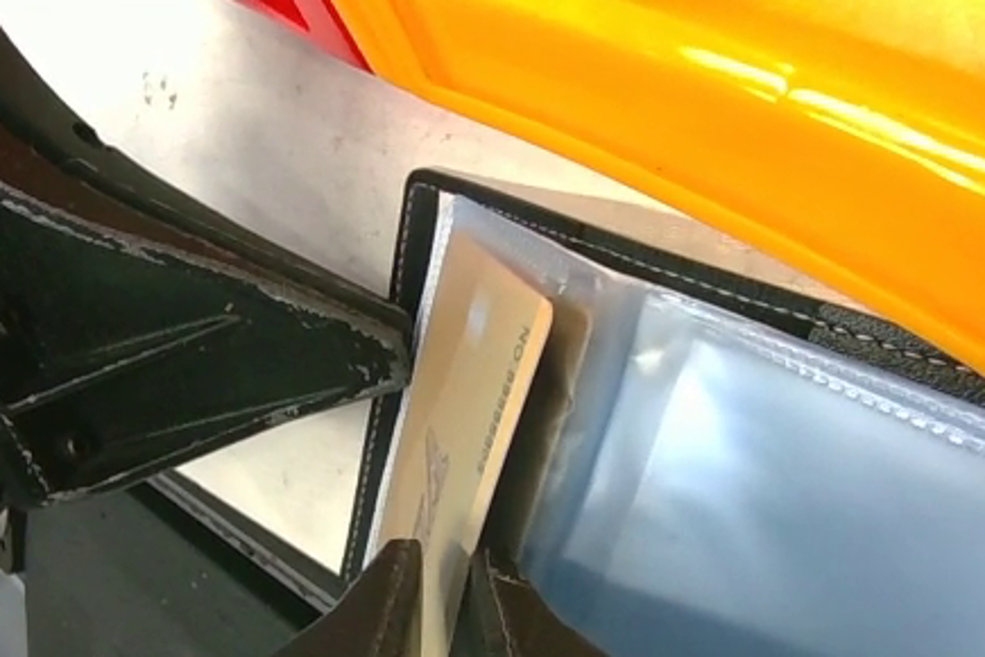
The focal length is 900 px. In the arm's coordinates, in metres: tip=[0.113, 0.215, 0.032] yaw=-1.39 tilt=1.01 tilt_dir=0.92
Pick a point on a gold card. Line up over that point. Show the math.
Gold card: pixel (490, 322)
Where the gripper would land: (534, 532)
Error right in the picture ≈ -0.006 m
Error up in the picture ≈ 0.038 m
Picture right, in the arm's axes = (cos(yaw), sin(yaw)) = (cos(-1.39), sin(-1.39)) = (0.180, -0.984)
Picture up, in the arm's axes = (-sin(yaw), cos(yaw)) = (0.984, 0.180)
Move = error right · picture right + error up · picture up = -0.006 · (0.180, -0.984) + 0.038 · (0.984, 0.180) = (0.036, 0.013) m
New position = tip + move = (0.113, 0.215) + (0.036, 0.013) = (0.149, 0.228) m
Distance to move = √(0.036² + 0.013²) = 0.038 m
Lined up to begin with (within 0.02 m)? 0.038 ≥ 0.02, so no
